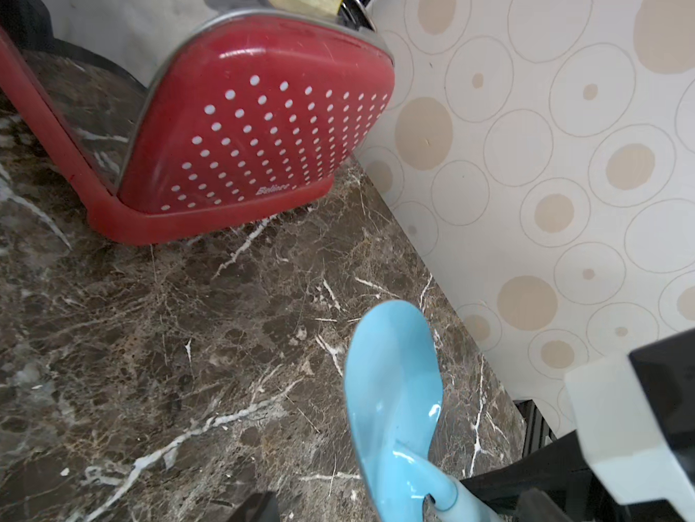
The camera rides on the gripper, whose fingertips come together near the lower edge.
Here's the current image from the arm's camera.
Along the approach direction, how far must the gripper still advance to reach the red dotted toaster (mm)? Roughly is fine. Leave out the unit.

204

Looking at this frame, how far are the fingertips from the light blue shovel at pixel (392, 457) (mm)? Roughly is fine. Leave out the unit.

36

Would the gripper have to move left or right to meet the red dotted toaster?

left

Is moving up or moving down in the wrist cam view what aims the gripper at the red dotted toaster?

up

